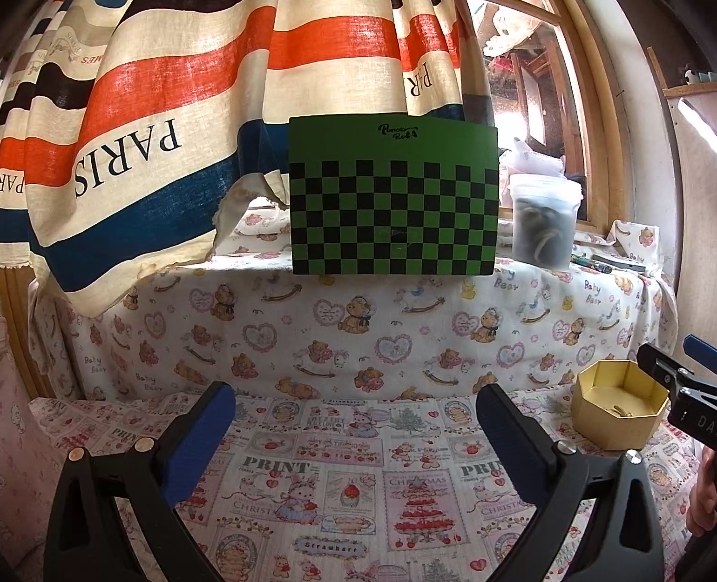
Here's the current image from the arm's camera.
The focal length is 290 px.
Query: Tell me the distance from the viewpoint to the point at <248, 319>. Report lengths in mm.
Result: 264
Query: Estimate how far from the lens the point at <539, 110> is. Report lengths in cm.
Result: 78.6
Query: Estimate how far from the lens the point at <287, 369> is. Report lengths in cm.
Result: 27.7
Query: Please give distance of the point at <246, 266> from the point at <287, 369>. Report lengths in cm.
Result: 11.2
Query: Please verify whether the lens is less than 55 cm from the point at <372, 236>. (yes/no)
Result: yes
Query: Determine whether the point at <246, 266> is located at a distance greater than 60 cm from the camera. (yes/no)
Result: no
